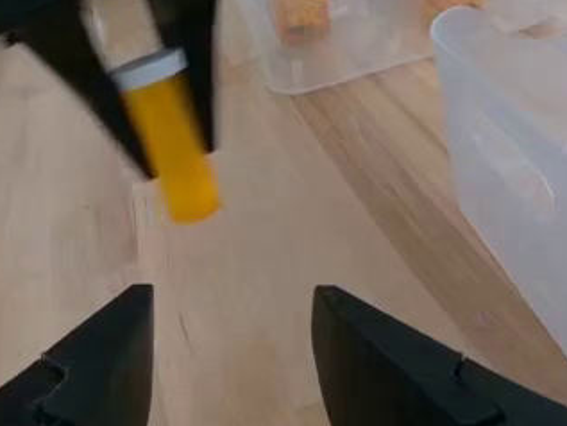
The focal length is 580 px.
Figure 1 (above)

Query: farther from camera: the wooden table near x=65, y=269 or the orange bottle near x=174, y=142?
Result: the wooden table
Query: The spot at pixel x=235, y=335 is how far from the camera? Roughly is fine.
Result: 24 centimeters
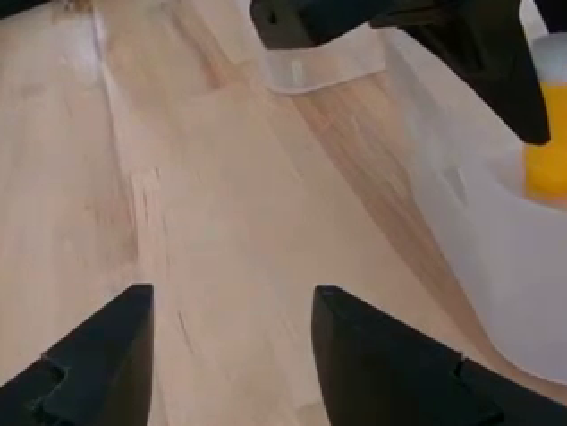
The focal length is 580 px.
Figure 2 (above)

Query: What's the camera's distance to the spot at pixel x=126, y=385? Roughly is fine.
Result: 7 centimeters
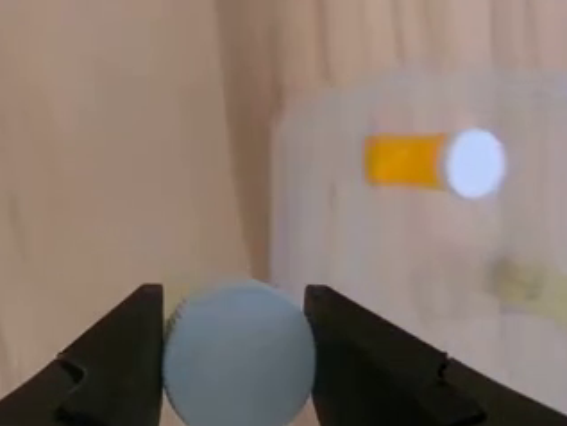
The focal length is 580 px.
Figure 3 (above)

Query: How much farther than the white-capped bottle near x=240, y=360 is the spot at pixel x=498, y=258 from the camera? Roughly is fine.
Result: 24 centimeters
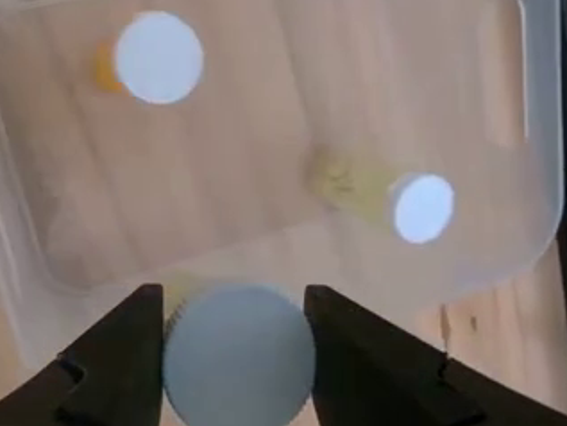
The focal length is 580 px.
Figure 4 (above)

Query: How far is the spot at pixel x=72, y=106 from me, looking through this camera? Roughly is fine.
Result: 22 centimeters
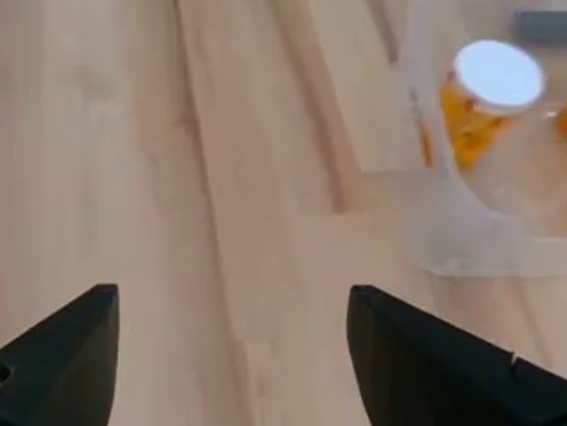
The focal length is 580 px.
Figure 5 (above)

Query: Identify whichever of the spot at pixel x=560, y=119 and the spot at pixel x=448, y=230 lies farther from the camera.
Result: the spot at pixel x=560, y=119
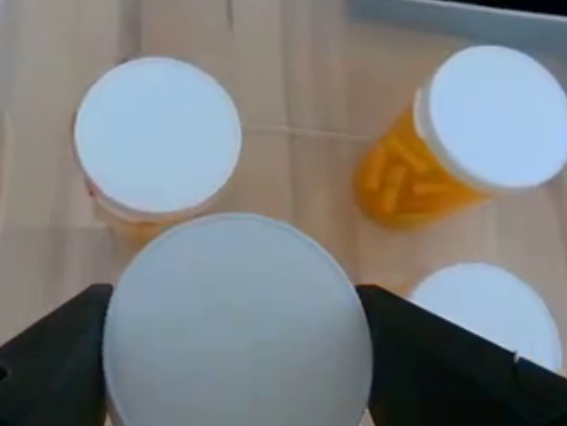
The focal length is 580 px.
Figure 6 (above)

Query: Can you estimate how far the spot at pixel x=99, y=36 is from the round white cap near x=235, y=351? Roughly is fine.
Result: 18 centimeters
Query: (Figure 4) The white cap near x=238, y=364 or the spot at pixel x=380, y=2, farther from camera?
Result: the spot at pixel x=380, y=2
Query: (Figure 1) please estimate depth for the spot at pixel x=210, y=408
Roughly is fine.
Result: 21 centimeters
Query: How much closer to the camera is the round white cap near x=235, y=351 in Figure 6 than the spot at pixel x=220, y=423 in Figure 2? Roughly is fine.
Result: 12 centimeters
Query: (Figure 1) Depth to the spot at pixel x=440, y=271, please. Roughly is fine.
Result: 25 centimeters
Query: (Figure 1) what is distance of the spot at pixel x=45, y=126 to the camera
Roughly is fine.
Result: 41 centimeters
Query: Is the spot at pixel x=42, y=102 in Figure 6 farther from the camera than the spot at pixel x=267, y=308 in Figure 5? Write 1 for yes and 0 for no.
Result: 0
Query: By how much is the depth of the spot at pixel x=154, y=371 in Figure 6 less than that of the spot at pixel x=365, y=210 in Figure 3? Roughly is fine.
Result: 20 centimeters
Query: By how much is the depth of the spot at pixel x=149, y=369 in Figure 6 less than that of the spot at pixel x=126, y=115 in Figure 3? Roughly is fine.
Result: 15 centimeters
